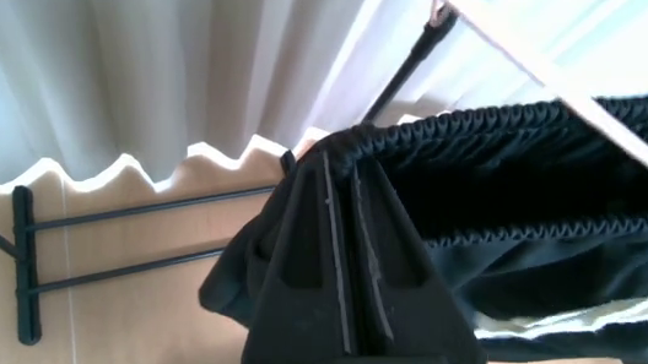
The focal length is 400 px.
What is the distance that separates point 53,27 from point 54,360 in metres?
0.77

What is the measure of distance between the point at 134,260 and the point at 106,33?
24.33 inches

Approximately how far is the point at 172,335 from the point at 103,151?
543 mm

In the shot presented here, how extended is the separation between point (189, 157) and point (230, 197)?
19.2cm

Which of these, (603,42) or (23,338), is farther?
(603,42)

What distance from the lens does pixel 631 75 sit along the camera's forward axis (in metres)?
1.34

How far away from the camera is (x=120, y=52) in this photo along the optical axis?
0.80 metres

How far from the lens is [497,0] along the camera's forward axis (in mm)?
963

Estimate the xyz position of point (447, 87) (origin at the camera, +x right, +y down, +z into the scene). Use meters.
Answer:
(0.400, -0.308, 1.322)

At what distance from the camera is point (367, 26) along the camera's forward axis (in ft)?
3.06

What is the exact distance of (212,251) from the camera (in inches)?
45.74

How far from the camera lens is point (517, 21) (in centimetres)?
106.4

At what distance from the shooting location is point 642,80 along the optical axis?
1311 millimetres

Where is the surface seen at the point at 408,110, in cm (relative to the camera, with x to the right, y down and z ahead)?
(28.9, -24.6, 140.0)

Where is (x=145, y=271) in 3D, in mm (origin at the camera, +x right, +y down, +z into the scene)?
(-494, 248, 1086)

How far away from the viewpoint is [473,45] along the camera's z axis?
1124 mm

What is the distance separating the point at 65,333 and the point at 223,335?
1.276 feet

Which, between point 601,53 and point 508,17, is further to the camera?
point 601,53

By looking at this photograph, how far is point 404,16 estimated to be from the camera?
0.94 metres

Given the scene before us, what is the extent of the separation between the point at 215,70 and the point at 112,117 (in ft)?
0.97

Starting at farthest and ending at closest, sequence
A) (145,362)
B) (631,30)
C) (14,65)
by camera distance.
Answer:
(631,30) > (145,362) > (14,65)

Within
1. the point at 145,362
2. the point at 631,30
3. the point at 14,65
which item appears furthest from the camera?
the point at 631,30

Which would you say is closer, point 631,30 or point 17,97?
point 17,97
